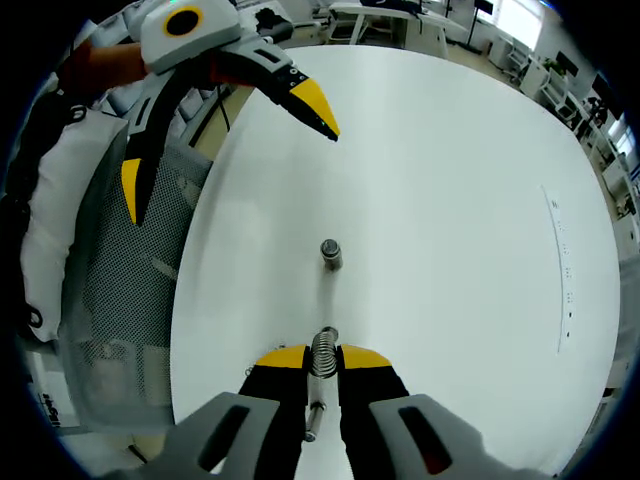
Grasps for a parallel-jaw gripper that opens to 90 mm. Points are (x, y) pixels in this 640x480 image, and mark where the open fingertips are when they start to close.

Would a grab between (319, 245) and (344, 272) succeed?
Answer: Yes

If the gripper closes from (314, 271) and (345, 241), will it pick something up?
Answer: Yes

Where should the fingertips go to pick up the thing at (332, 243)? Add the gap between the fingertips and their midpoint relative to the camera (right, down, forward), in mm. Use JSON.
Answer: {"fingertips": [[312, 263], [352, 253]], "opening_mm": 36, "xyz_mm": [8, 9, 187]}

